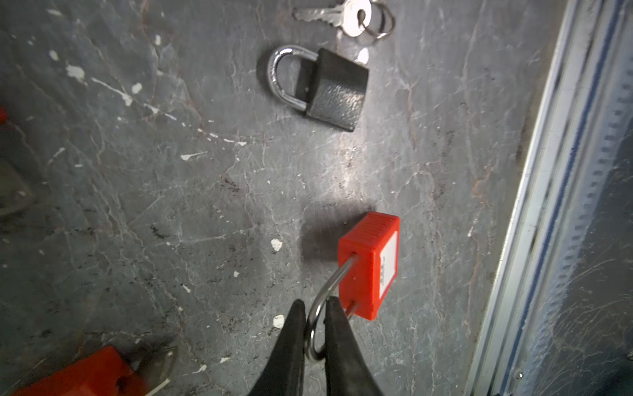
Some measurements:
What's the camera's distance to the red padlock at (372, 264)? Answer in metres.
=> 0.109
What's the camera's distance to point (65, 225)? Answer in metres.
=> 0.098
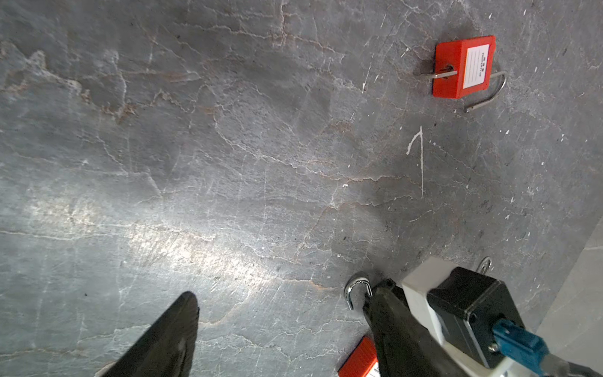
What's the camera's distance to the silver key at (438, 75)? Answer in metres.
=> 0.181
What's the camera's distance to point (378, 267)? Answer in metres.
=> 0.255
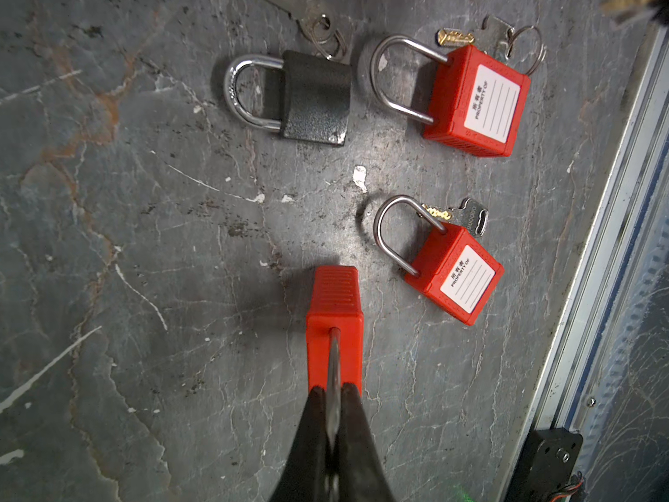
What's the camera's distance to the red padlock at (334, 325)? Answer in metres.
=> 0.105
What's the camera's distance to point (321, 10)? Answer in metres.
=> 0.122
